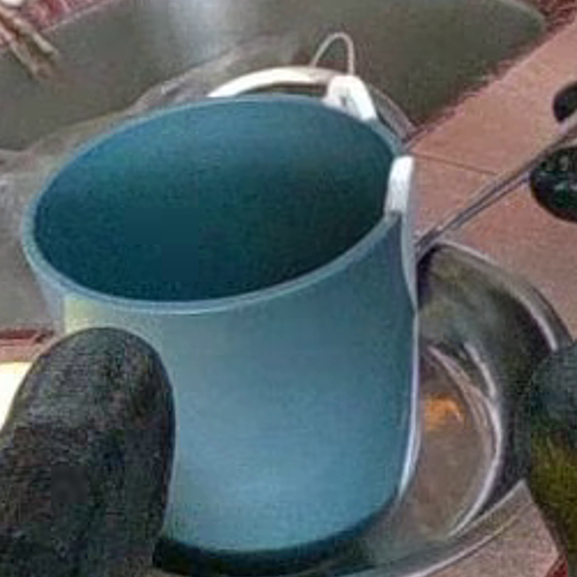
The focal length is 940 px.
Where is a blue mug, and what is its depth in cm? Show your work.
Location: (234, 231)
Edges: (172, 110), (367, 526)
Size in the image = √((367 − 172)² + (526 − 110)²) = 459 px
True size ≈ 11.0 cm
Depth = focal length × true size ÷ size in the image = 940 × 11.0 ÷ 459 = 22.5 cm
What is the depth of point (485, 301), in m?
0.264
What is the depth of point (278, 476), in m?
0.194
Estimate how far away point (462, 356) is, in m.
0.266
